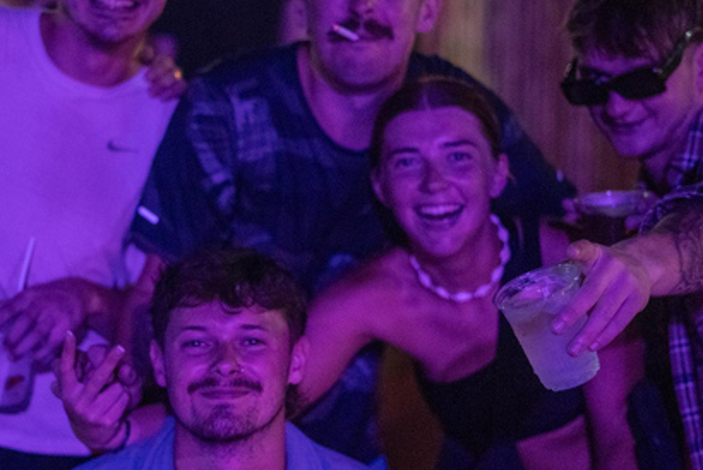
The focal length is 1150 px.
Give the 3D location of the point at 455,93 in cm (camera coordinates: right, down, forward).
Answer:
(23, -32, 260)

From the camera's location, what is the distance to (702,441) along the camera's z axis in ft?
7.73

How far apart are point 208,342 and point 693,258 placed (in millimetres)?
894

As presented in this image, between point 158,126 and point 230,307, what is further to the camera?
point 158,126

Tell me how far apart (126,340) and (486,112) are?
97cm

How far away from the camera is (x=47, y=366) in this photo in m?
2.57

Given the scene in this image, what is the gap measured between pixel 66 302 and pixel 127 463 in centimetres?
39

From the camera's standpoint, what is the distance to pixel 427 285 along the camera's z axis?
8.75 feet

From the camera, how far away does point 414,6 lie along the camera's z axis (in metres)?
2.77

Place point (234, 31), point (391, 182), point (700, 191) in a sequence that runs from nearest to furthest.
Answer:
point (700, 191), point (391, 182), point (234, 31)

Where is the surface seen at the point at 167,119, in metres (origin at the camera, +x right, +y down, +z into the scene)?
(-0.44, -0.28, 2.74)

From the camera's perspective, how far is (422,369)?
2751 millimetres

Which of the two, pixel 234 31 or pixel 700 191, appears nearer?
pixel 700 191

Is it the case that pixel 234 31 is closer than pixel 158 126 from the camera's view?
No

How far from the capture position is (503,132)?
2865mm

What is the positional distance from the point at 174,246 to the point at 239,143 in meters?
0.28

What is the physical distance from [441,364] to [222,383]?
0.68 metres

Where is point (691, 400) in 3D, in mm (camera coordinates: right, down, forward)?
(673, 328, 2361)

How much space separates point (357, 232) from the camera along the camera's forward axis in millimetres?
2740

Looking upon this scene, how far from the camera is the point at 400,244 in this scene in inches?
109

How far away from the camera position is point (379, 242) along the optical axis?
278 cm

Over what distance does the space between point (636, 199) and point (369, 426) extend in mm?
836

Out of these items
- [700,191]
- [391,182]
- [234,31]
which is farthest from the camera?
[234,31]
